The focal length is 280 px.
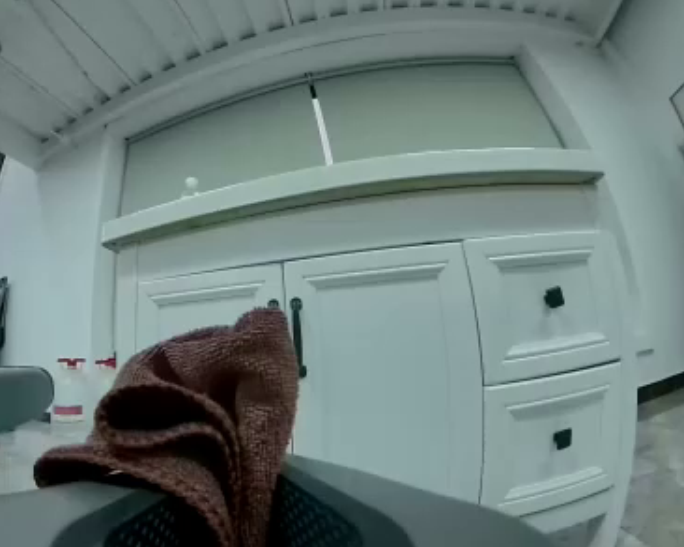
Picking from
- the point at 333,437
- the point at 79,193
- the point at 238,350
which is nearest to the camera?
the point at 238,350

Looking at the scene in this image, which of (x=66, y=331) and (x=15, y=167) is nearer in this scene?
(x=66, y=331)

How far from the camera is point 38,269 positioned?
5.219 feet

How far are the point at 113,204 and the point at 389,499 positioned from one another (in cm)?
266.3

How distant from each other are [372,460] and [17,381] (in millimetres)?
444

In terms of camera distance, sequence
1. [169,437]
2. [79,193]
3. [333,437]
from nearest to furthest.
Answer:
[169,437], [333,437], [79,193]

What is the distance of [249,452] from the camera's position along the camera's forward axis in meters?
0.072

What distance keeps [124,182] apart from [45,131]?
1352mm

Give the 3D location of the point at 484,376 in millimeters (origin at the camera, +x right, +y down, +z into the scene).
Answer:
(224, 147, 419)

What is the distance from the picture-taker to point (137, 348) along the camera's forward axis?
1.359 ft

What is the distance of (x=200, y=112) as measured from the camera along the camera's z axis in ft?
6.900

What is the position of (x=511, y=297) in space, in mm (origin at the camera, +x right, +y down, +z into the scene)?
(272, 32, 452)

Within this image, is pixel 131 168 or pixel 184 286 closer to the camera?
pixel 184 286

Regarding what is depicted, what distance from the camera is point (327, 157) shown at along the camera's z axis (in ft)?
6.249

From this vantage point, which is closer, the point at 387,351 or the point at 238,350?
the point at 238,350

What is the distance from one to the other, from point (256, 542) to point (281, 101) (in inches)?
98.21

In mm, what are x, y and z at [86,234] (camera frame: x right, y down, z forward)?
(-1952, -394, 1646)

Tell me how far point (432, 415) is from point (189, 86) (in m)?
2.658

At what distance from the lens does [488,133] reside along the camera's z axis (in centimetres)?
192.5

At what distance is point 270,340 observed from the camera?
0.287ft

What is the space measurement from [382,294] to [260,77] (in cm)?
233.8

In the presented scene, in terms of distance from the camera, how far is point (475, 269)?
0.460 meters

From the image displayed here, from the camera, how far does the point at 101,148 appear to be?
1888mm
